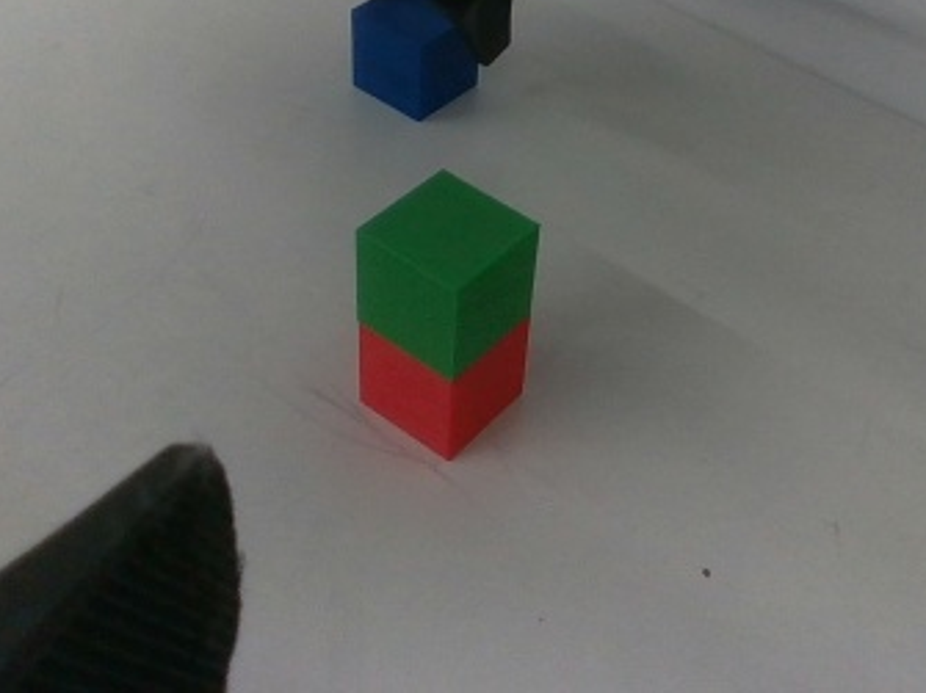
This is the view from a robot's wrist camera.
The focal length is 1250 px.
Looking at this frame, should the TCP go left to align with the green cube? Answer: yep
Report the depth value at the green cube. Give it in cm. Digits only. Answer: 47.0
